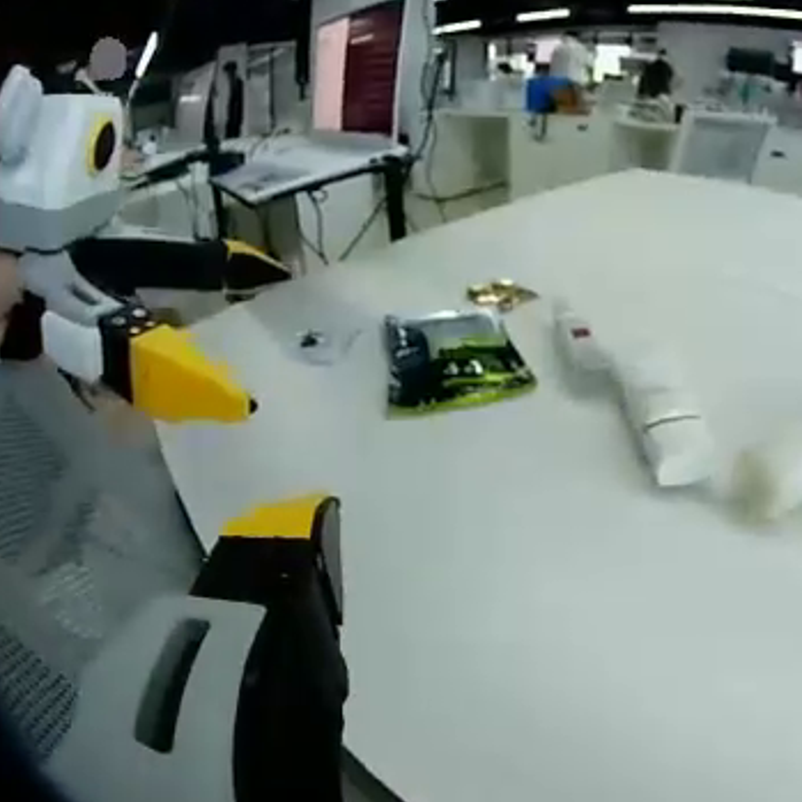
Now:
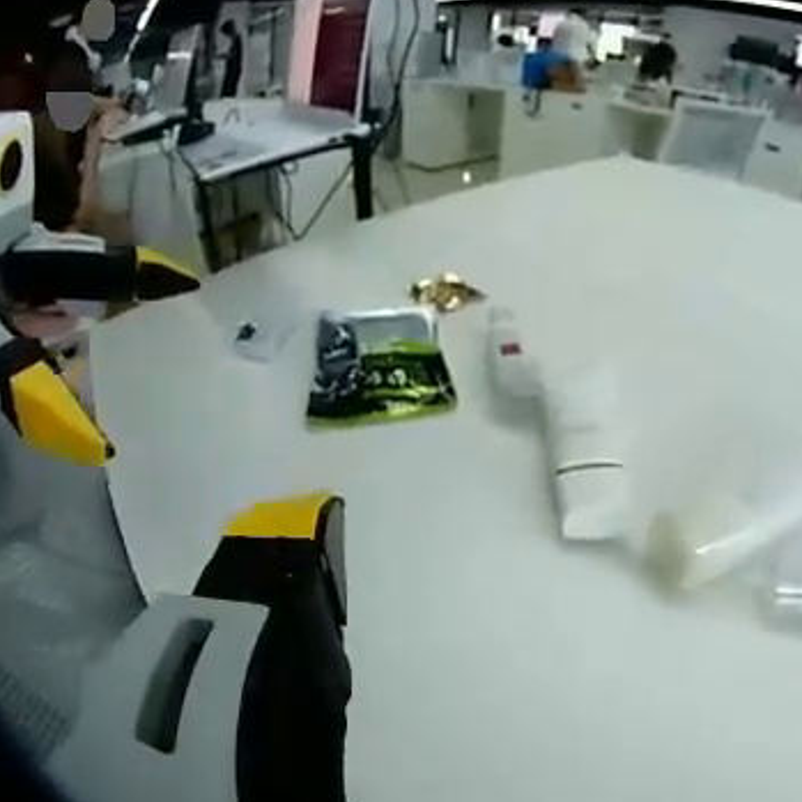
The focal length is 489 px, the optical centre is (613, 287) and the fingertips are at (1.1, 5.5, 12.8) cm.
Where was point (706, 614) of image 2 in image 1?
[789, 539]
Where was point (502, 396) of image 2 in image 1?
[574, 372]
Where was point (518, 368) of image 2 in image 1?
[589, 348]
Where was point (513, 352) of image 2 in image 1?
[583, 335]
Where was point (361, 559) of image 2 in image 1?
[455, 525]
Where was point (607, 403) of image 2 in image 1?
[673, 372]
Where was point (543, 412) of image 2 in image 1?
[617, 382]
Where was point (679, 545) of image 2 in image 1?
[765, 477]
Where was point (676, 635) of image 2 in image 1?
[764, 558]
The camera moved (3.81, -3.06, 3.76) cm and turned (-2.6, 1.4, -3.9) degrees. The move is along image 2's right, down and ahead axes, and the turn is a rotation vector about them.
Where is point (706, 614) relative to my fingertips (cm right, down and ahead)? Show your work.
Same point in image 1: (789, 539)
Lens distortion: too large to triangulate
Estimated depth ≈ 21.0 cm
Right of the camera ≈ 4.8 cm
Down from the camera ≈ 17.1 cm
Offset = (right, down, depth) − fingertips = (4.8, 17.1, 21.0) − (1.1, 5.5, 12.8) = (3.7, 11.6, 8.2) cm
Between the fingers? no
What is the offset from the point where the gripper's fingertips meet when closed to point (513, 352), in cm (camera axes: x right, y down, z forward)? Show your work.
Same point in image 1: (583, 335)
Lens distortion: small
Corrected for the turn = (583, 335) rotated by (2.6, -1.4, 3.9) degrees = (569, 310)
Shift in x = 569 − 513 = 56 px
Pixels from centre = 569 − 613 = -44 px
Depth = (focal length × move right − pixels from centre × move ahead) ÷ shift = (489 × 3.81 − (-44) × 3.76) ÷ 56 = (1863.09 − (-165.44)) ÷ 56 = 2028.53 ÷ 56 = 36.2 cm
Right of the camera ≈ -7.5 cm
Down from the camera ≈ 5.0 cm
Offset = (right, down, depth) − fingertips = (-7.5, 5.0, 36.2) − (1.1, 5.5, 12.8) = (-8.6, -0.5, 23.4) cm
Between the fingers? no
